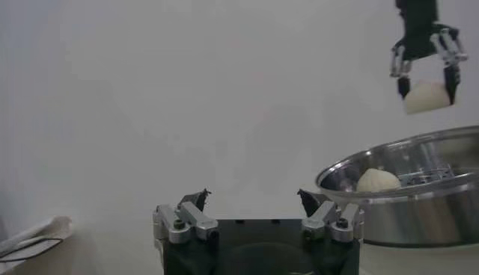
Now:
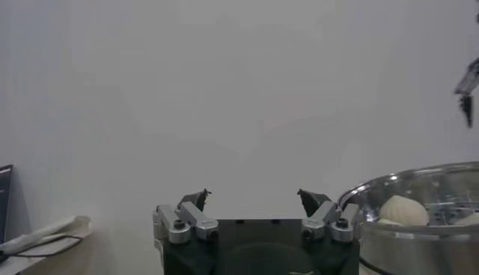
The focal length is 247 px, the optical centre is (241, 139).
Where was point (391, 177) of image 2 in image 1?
[366, 152]
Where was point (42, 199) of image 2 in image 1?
[16, 203]
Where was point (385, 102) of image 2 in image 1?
[358, 83]
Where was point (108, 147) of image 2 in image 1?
[85, 144]
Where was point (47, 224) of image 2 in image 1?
[24, 229]
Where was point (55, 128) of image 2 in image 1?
[25, 127]
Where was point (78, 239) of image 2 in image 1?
[58, 240]
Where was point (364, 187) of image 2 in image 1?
[340, 164]
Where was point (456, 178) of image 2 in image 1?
[424, 148]
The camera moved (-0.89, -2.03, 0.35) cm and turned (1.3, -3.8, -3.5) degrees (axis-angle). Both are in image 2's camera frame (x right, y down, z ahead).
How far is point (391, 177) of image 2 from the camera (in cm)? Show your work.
Same point in image 1: (366, 152)
Lens distortion: small
Without the rotation = (366, 152) rotated by (-1.3, 3.8, 3.5) degrees = (386, 167)
Disparity in y = 167 − 177 = -10 px
Pixels from centre = 167 − 139 = 28 px
Depth = (focal length × move down − pixels from centre × move ahead) / disparity = (247 × (-2.03) − 28 × 0.35) / (-10) = (-501.41 − 9.8) / (-10) = -511.21 / (-10) = 51.1 cm
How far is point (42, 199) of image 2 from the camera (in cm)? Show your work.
Same point in image 1: (16, 203)
Lens distortion: small
Without the rotation = (16, 203) rotated by (-1.3, 3.8, 3.5) degrees = (40, 193)
Disparity in y = 193 − 199 = -6 px, too small to triangulate
Estimated depth ≈ 72.6 cm
